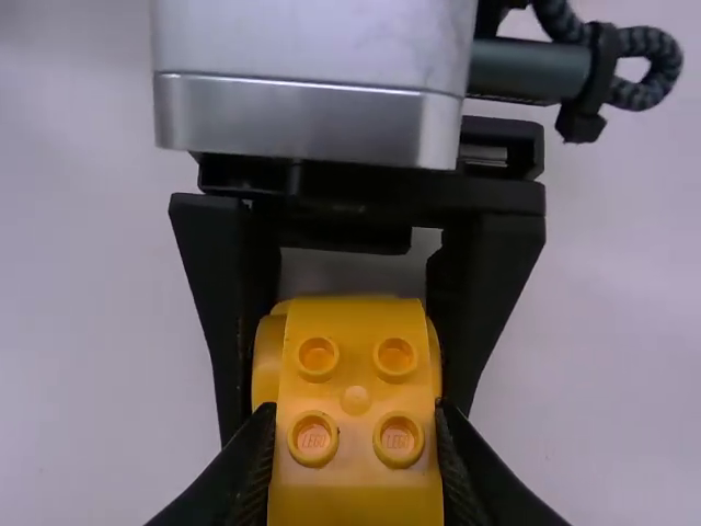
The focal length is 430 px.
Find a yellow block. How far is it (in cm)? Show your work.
Pixel: (348, 366)
Edge pixels: (277, 412), (433, 410)
Size in pixels = sqrt((433 - 277)^2 + (412 - 410)^2) = 156 px
Physical size: about 3.2 cm
Distance = focal length * physical size / size in pixels = 430 * 3.2 / 156 = 8.8 cm
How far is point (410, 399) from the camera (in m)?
0.090
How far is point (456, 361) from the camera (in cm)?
11.7
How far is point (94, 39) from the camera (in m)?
0.264
